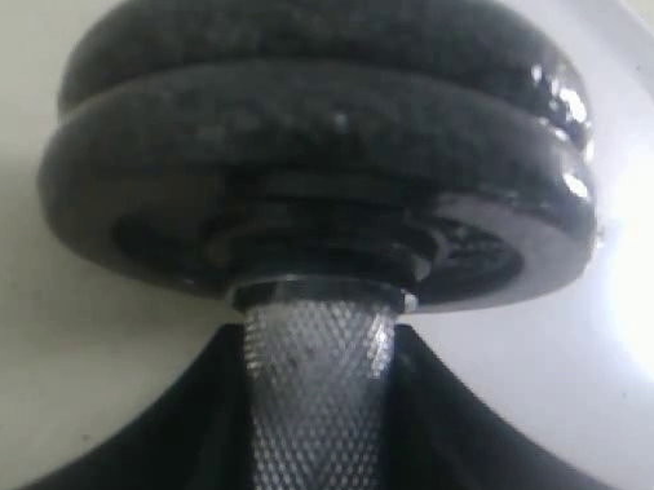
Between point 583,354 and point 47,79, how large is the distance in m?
0.208

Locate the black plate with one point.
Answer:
(304,20)

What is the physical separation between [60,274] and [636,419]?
221 millimetres

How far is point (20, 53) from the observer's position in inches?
6.34

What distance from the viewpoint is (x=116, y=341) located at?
15.2 cm

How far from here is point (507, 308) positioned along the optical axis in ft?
0.757

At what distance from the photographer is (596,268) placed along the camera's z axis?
270 millimetres

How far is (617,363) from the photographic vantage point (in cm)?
25.8

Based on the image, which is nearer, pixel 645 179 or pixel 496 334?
pixel 496 334

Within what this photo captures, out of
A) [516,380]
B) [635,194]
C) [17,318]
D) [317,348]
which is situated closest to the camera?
[317,348]

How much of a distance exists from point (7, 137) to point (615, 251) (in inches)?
9.55

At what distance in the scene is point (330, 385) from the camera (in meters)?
0.096

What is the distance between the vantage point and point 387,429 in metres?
0.100

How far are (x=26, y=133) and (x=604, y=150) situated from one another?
0.828 ft

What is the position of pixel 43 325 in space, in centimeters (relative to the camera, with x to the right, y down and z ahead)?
(-6.4, 1.8, 14.5)

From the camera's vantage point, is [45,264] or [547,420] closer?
[45,264]

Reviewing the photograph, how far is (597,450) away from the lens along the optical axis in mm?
236

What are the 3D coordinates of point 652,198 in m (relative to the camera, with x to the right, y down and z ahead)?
(0.159, -0.023, 0.314)
